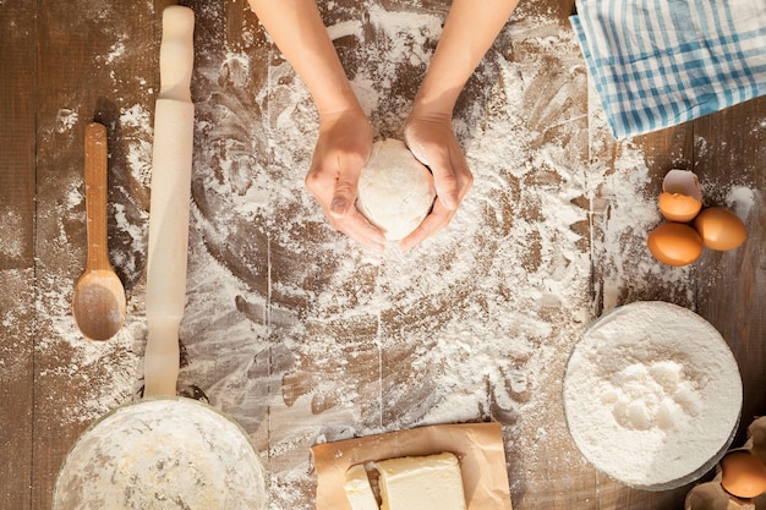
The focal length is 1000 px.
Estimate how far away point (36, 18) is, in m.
1.048
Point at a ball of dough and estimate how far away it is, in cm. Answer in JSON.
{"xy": [394, 190], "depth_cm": 99.1}
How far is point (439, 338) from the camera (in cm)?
106.8
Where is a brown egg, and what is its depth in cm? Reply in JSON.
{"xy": [674, 243], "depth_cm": 103.4}
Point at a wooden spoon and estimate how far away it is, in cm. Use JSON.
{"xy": [97, 272], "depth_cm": 102.4}
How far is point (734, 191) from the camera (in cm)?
108.5
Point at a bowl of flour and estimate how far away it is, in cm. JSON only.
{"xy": [651, 396], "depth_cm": 101.2}
